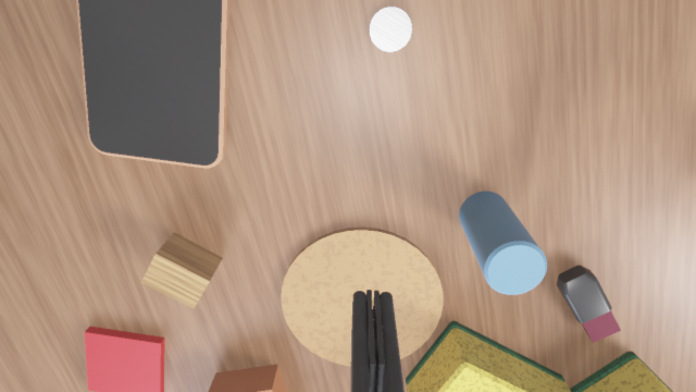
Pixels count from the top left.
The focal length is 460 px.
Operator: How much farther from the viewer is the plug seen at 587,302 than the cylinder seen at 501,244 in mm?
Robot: 62 mm
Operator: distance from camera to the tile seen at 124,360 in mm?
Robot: 300 mm
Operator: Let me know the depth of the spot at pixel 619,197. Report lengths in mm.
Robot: 253 mm
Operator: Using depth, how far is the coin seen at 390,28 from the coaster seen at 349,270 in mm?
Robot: 135 mm
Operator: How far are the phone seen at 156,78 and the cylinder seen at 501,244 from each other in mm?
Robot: 182 mm
